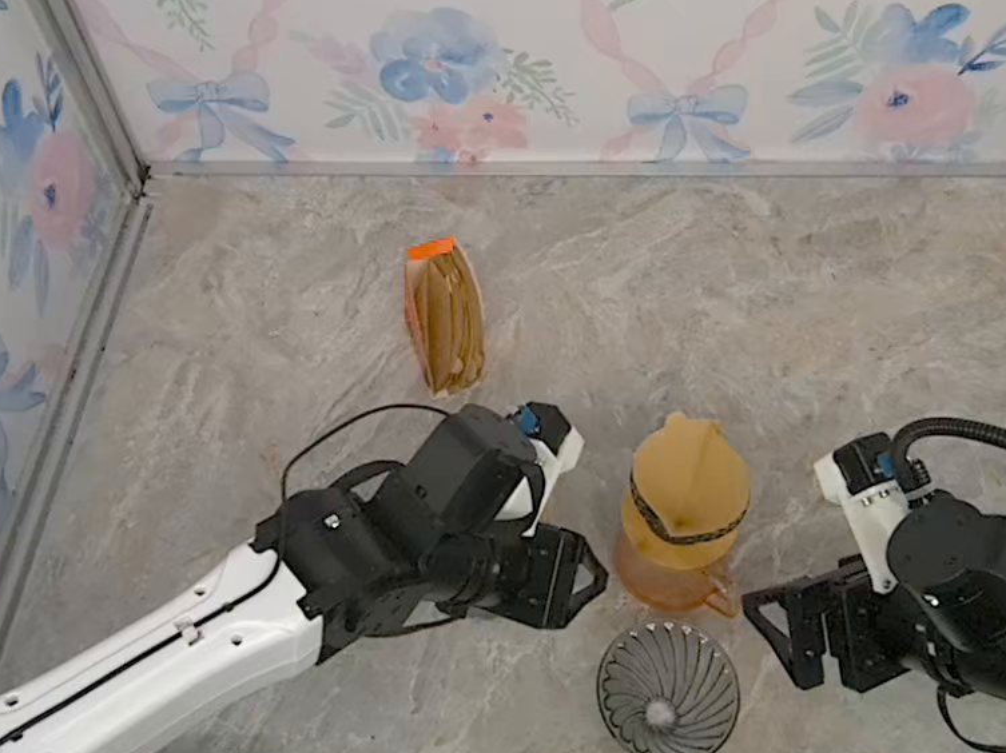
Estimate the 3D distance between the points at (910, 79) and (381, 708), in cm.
89.6
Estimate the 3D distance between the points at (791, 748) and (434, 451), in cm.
45.1
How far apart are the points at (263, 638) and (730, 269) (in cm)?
76.5
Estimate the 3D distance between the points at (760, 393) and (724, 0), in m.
0.43
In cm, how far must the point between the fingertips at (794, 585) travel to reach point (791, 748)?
20.1
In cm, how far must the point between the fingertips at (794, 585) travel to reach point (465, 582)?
24.3
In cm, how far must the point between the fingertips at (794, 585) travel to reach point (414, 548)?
29.0
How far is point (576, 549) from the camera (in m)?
0.69
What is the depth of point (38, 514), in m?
0.97
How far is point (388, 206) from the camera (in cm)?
120.8
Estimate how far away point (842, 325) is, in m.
1.11
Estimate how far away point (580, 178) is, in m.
1.24
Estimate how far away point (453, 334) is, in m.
1.01
